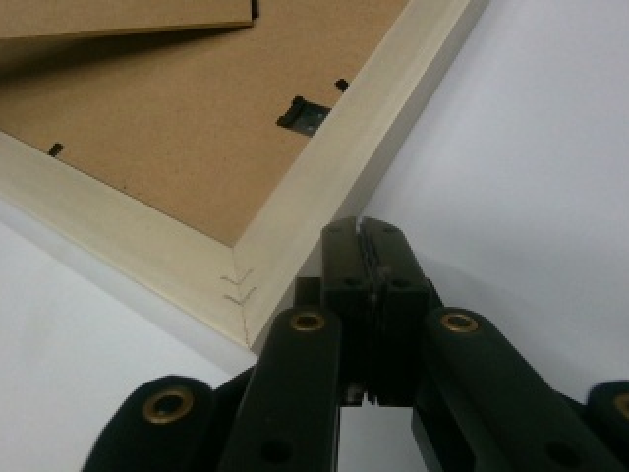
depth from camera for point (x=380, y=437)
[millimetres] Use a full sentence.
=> In camera coordinates, point (x=380, y=437) has a depth of 115 millimetres.
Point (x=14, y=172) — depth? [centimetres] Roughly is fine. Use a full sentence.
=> Relative to the camera, point (x=14, y=172) sits at a depth of 17 centimetres.
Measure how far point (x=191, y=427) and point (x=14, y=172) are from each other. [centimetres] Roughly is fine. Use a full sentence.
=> Point (x=14, y=172) lies at a distance from point (x=191, y=427) of about 17 centimetres.
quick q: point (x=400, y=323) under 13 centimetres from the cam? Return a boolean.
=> true
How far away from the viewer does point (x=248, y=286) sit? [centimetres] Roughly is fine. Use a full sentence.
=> From the lens, point (x=248, y=286) is about 12 centimetres away.
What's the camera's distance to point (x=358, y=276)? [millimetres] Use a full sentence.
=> In camera coordinates, point (x=358, y=276) has a depth of 80 millimetres.
